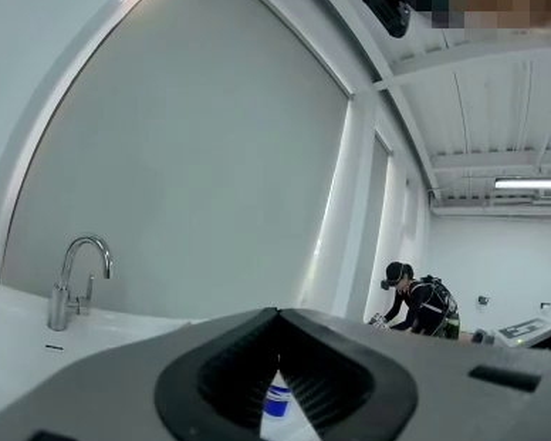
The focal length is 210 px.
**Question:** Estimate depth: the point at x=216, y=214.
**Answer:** ~0.95 m

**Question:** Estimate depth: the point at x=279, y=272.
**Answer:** ~1.26 m

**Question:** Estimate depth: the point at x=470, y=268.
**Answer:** ~3.12 m

